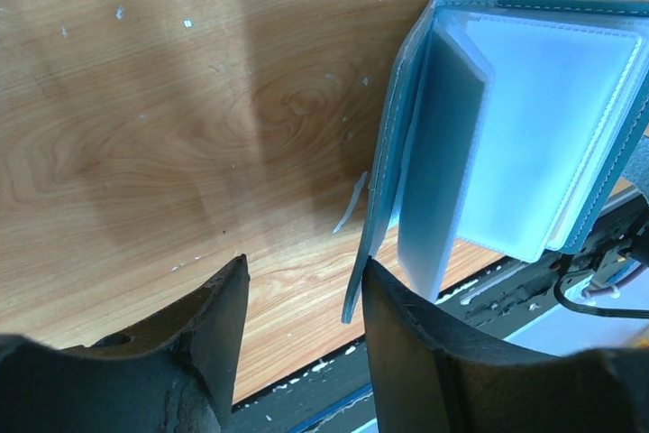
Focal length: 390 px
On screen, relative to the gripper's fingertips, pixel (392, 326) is lower.
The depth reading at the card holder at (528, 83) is 132 mm.
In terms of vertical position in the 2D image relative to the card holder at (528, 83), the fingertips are further down.
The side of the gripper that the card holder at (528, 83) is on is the right.
